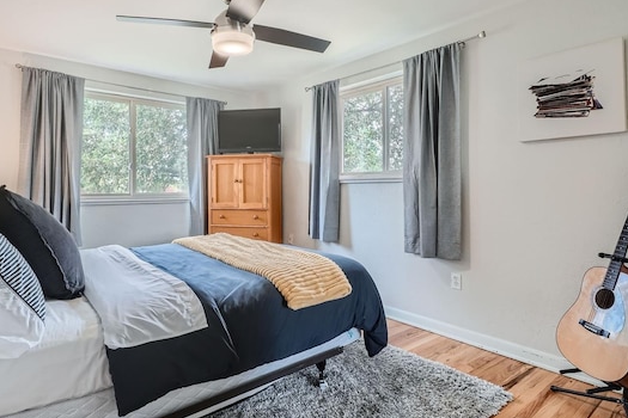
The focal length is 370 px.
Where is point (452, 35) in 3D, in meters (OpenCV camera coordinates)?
(1.06, -1.35, 2.85)

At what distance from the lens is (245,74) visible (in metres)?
3.96

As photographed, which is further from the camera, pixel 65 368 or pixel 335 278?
pixel 335 278

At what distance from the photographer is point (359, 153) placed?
3615 millimetres

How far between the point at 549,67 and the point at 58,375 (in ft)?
9.76

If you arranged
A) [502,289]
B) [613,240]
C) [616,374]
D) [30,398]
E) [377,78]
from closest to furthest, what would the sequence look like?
[30,398] → [616,374] → [613,240] → [502,289] → [377,78]

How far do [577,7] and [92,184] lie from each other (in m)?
4.20

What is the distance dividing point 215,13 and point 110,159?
2084 millimetres

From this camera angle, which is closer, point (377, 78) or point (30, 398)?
point (30, 398)

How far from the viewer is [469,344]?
283cm

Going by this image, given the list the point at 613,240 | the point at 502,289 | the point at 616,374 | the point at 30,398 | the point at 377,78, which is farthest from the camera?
the point at 377,78

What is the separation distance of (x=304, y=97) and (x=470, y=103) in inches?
75.0

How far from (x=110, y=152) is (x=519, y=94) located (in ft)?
12.3

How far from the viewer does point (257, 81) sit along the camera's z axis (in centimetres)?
424

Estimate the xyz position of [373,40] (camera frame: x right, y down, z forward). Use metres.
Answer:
(0.50, -1.44, 3.09)

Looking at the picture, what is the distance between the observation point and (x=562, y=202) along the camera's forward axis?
2.39 metres

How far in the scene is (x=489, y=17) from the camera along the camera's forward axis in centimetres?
264

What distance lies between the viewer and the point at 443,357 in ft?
8.52

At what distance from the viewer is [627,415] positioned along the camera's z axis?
1.85 metres

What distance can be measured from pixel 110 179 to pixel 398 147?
2.94 m

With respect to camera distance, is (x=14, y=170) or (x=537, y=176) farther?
(x=14, y=170)

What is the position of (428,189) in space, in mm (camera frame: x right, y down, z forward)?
(879, -159, 2905)

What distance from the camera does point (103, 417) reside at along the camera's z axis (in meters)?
1.26
